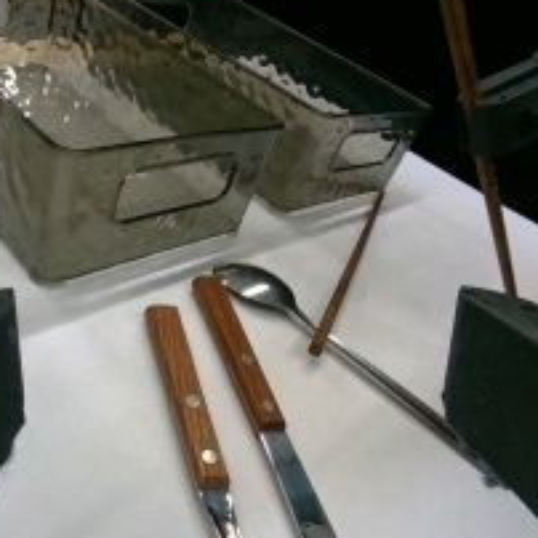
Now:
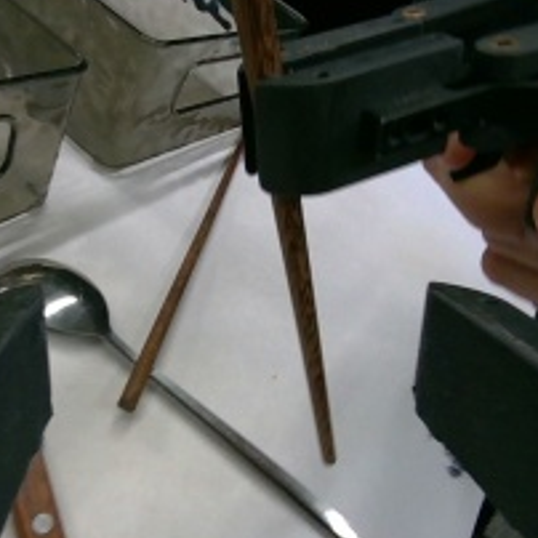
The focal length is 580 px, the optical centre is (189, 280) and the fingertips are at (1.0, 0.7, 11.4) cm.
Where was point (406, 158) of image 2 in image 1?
out of view
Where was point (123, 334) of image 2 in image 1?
[306, 311]
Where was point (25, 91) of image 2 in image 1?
[245, 139]
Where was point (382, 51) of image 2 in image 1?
[531, 80]
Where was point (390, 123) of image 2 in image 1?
out of view
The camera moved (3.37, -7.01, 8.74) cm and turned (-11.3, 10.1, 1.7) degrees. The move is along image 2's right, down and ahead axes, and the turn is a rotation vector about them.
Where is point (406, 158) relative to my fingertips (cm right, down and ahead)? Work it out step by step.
Match in image 1: out of view, so can't triangulate
Depth by eye ≈ 11.5 cm
Right of the camera = (x − centre x) × depth / focal length = (406 − 189) × 11.5 / 580 = 4.3 cm
Down from the camera = (y − centre y) × depth / focal length = (158 − 280) × 11.5 / 580 = -2.4 cm
From the fingertips = (right, down, depth) − fingertips = (4.3, -2.4, 11.5) − (1.0, 0.7, 11.4) = (3.3, -3.1, 0.1) cm
Between the fingers? no
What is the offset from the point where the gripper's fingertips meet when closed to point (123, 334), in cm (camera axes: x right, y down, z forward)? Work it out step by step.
Match in image 1: (306, 311)
Lens distortion: small
With the camera's turn undone = (306, 311) rotated by (11.3, -10.1, -1.7) degrees = (202, 194)
Shift in y = 194 − 334 = -140 px
Pixels from centre = 194 − 280 = -86 px
Depth = (focal length × move down − pixels from centre × move ahead) / shift = (580 × (-7.01) − (-86) × 8.74) / (-140) = (-4065.8 − (-751.64)) / (-140) = -3314.16 / (-140) = 23.7 cm
Right of the camera = (x − centre x) × depth / focal length = (123 − 189) × 23.7 / 580 = -2.7 cm
Down from the camera = (y − centre y) × depth / focal length = (334 − 280) × 23.7 / 580 = 2.2 cm
From the fingertips = (right, down, depth) − fingertips = (-2.7, 2.2, 23.7) − (1.0, 0.7, 11.4) = (-3.7, 1.5, 12.3) cm
Between the fingers? no
